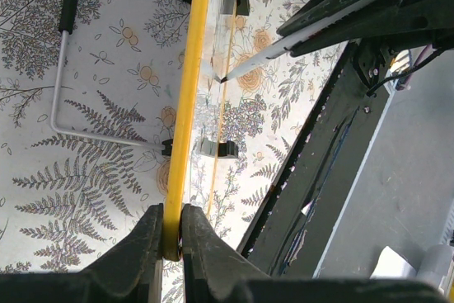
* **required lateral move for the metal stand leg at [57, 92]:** Left.
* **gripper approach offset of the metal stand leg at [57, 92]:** 138 mm.
